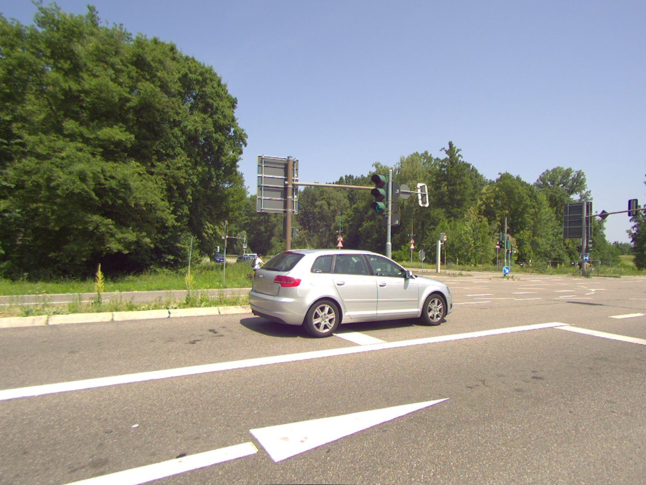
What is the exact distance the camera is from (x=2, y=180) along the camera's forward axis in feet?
70.4

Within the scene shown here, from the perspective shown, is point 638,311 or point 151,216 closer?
point 638,311

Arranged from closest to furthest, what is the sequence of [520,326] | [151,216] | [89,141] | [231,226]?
[520,326] < [89,141] < [151,216] < [231,226]

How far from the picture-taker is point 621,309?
10528 mm

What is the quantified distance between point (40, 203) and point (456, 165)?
66.5 metres

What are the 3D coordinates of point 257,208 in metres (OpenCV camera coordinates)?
(-3.47, -1.75, 20.99)

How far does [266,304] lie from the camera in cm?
607

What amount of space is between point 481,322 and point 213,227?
26687mm

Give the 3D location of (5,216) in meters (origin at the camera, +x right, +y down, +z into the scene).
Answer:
(-17.92, -1.43, 21.94)

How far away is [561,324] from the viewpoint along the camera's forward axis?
8.02 meters

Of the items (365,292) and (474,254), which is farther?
(474,254)

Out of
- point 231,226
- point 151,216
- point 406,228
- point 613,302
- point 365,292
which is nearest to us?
point 365,292

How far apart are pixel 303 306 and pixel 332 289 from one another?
536 millimetres

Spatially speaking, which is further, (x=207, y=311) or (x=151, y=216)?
(x=151, y=216)

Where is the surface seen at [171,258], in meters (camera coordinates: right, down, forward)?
(-11.49, 1.20, 29.86)

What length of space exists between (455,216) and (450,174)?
7.28 meters

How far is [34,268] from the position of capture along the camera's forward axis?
21.2 m

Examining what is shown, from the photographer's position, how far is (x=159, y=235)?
26.2 metres

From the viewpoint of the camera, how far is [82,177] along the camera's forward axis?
18.3 meters

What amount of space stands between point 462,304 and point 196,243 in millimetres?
25368

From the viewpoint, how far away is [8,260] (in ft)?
66.2

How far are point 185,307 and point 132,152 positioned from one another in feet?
62.8

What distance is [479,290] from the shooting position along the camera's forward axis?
15903mm
